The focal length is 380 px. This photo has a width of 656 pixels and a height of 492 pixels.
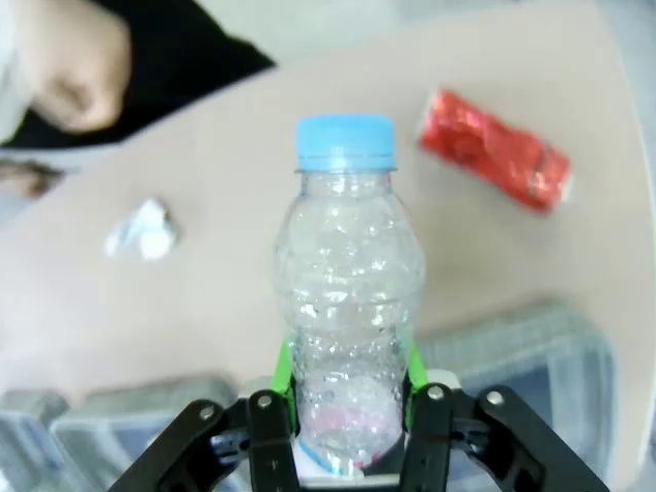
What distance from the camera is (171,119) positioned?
33.9 cm

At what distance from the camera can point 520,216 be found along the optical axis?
29.5 centimetres

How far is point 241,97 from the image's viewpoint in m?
0.32

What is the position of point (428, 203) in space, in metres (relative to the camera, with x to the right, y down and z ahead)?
(0.084, -0.036, 0.309)

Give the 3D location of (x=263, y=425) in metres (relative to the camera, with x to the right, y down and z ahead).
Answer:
(-0.017, 0.048, 0.094)

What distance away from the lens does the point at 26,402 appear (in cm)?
44.4

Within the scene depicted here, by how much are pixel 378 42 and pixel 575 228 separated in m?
0.23

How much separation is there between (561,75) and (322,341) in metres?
0.31

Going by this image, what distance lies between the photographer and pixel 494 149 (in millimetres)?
252

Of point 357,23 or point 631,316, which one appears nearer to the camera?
point 631,316

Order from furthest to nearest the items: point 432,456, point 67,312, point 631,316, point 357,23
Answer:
point 357,23 > point 67,312 > point 631,316 > point 432,456

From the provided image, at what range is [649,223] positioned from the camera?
26.6cm

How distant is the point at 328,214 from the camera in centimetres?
10.2

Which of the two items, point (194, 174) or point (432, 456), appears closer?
point (432, 456)

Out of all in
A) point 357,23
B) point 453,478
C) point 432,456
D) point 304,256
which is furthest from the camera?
point 357,23

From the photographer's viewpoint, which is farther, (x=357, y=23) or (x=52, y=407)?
(x=357, y=23)

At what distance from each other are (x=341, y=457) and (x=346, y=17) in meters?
1.18

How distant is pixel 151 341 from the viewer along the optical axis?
400 mm

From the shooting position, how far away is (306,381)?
114mm

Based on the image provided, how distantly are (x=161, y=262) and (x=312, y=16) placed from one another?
3.216 feet

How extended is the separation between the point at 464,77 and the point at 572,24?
0.415 feet

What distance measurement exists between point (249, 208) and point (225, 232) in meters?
0.03

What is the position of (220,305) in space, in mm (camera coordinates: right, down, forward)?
(-108, 59, 369)
